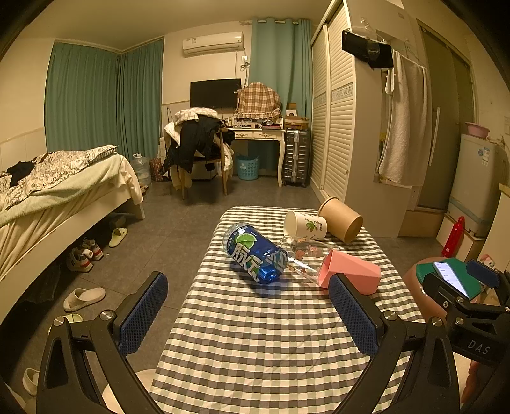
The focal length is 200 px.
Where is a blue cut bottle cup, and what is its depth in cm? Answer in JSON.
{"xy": [253, 252], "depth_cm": 29.9}
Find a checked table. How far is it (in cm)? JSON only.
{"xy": [255, 334], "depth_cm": 22.7}
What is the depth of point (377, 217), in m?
1.28
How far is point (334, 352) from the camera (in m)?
0.19
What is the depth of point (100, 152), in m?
1.00
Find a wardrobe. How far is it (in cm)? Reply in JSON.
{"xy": [338, 121], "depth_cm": 145.7}
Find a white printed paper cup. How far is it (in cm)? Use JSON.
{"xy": [306, 225], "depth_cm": 39.3}
